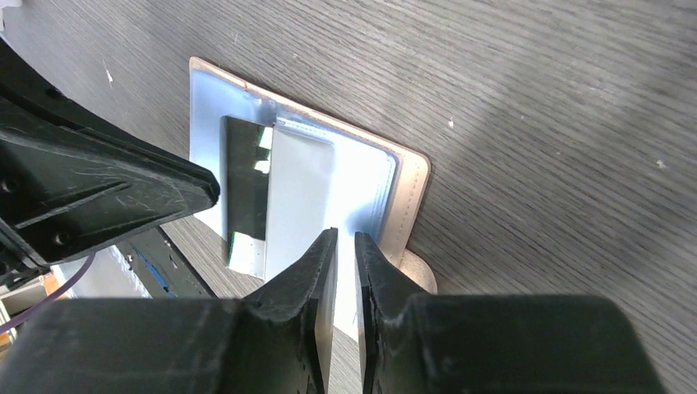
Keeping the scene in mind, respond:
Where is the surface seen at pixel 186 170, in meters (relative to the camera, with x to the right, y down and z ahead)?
(-0.076, -0.013, 0.164)

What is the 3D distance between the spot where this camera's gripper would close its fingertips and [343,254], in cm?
1.5

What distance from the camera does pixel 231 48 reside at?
7.12 inches

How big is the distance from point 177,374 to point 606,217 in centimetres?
11.1

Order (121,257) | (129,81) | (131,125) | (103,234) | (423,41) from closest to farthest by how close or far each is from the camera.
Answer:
(423,41) → (103,234) → (129,81) → (131,125) → (121,257)

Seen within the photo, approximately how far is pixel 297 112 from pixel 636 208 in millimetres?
124

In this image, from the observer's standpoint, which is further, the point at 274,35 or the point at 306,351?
the point at 274,35

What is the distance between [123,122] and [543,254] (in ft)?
1.081

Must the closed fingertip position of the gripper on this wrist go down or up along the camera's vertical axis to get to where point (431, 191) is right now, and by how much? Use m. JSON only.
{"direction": "up", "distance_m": 0.019}

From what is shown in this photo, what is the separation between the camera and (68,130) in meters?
0.148

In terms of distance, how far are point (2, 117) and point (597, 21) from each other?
199mm

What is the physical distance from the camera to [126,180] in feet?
0.510

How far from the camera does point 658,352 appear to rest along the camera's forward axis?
0.326 feet

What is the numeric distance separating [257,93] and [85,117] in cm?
7.7

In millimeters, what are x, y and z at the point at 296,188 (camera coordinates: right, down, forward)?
(-25, -5, 162)

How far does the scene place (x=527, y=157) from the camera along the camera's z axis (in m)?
0.107

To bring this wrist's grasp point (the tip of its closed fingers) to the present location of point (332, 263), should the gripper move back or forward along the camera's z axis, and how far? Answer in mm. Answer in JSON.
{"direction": "back", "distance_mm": 21}

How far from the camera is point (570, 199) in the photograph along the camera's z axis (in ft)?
0.337

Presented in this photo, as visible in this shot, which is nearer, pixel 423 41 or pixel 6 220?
pixel 423 41

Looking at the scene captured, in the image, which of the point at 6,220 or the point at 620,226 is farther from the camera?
the point at 6,220

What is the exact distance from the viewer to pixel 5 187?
0.144 m

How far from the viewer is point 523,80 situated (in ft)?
0.334

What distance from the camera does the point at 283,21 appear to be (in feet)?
0.505

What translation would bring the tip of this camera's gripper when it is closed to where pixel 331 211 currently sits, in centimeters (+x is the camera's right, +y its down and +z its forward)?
(-0.5, -1.1, 0.8)

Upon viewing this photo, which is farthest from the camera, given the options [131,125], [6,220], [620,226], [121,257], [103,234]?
[121,257]

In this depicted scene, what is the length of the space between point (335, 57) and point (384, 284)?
0.096 meters

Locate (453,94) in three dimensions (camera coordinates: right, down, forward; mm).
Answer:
(34, -34, 116)
